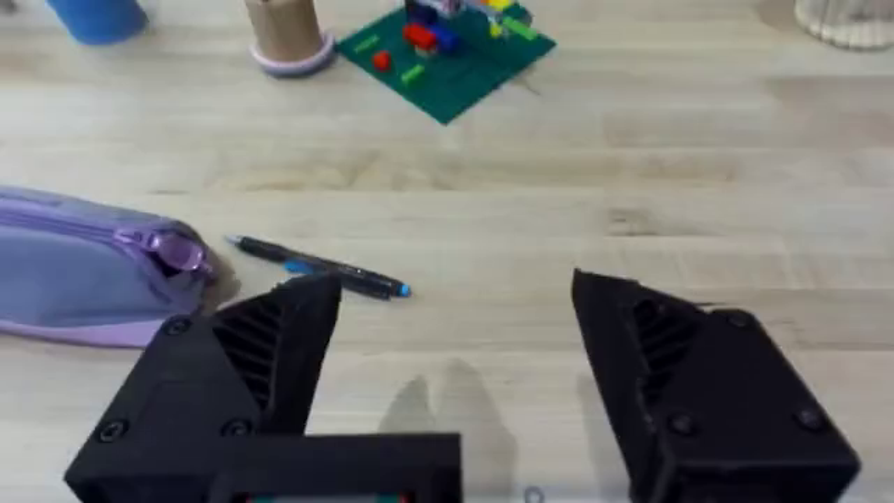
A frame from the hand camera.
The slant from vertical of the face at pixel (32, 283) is 25 deg.
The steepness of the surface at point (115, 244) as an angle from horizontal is 37 deg.
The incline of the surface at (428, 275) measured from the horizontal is 0 deg.
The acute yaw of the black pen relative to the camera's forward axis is 68 deg.
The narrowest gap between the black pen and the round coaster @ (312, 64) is 0.186 m.
